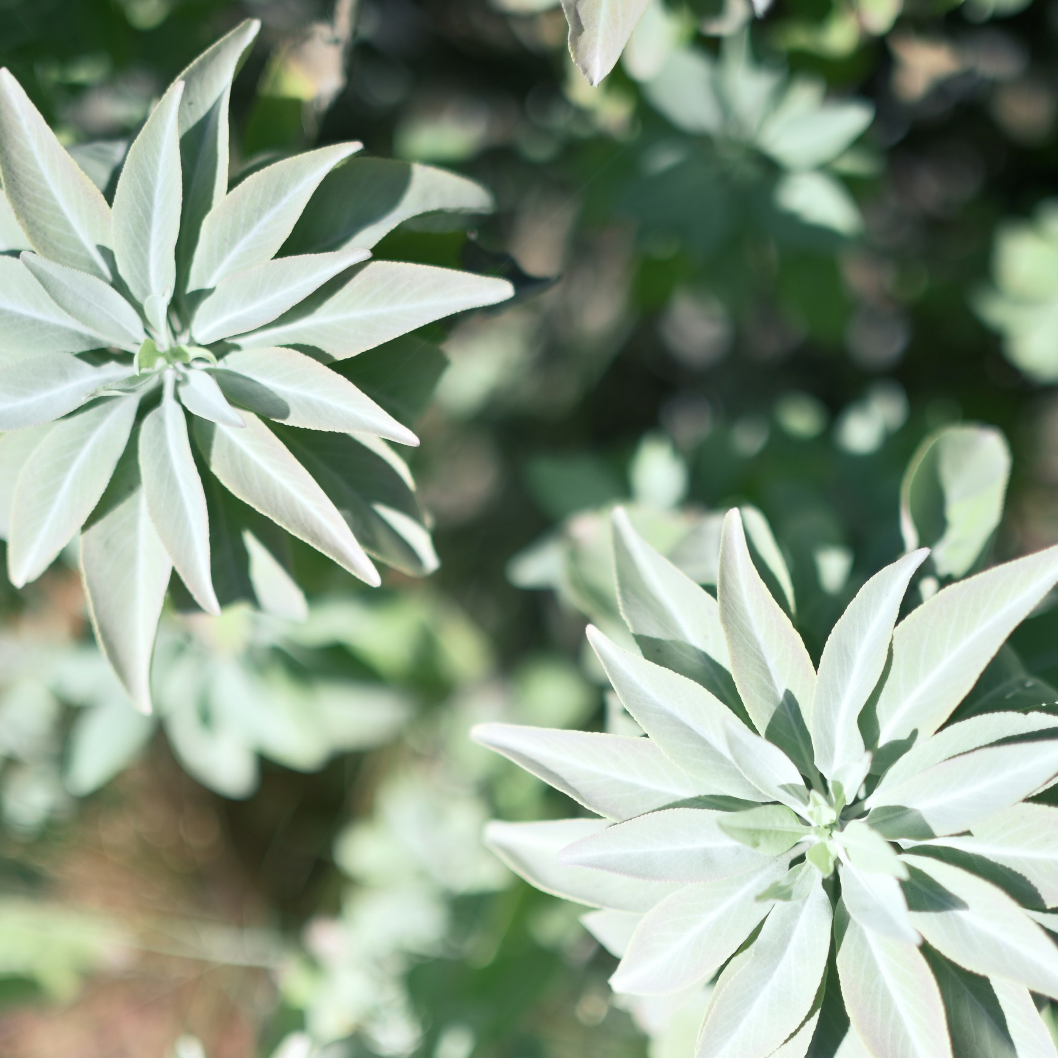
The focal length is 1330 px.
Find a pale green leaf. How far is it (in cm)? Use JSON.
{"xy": [377, 307], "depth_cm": 24.4}
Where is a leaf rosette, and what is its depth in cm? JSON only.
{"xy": [834, 837], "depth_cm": 24.1}
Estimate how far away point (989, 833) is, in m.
0.230
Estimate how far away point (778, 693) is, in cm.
23.8
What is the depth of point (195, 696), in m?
0.400
